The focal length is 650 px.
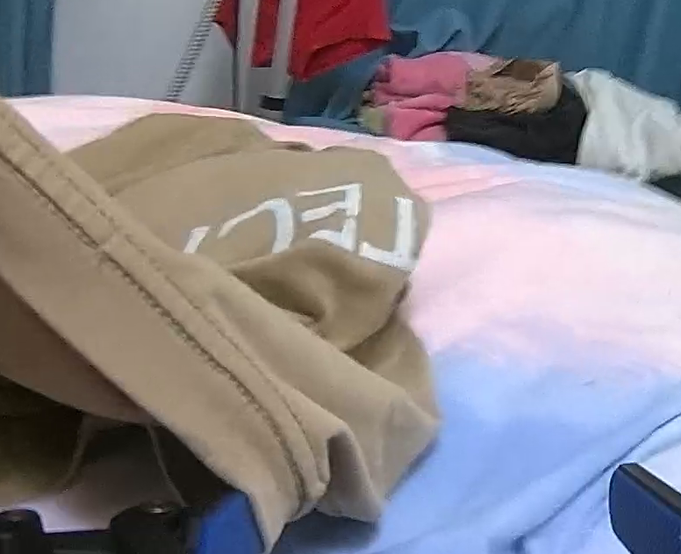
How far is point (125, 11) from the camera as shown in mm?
1540

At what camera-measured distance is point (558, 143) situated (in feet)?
3.759

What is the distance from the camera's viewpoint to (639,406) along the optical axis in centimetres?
30.0

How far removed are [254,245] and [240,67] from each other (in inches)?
34.63

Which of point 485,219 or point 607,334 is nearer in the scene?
point 607,334

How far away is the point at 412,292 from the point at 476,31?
129.4 centimetres

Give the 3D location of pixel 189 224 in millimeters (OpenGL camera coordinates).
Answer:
(-73, 26, -307)

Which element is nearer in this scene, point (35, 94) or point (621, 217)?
point (621, 217)

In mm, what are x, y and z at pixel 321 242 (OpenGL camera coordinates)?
(-7, 13, -255)

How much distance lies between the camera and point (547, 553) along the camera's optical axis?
0.695ft

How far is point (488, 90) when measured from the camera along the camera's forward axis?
4.253ft

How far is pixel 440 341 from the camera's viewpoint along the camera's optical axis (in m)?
0.334

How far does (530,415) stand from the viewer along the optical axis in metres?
0.287

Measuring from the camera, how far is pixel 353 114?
4.577 ft

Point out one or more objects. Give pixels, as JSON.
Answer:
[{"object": "pastel tie-dye bed cover", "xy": [654, 320]}]

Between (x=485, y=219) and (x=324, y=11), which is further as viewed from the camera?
(x=324, y=11)

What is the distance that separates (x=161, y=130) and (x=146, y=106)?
0.137 meters

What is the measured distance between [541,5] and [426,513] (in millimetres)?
1524
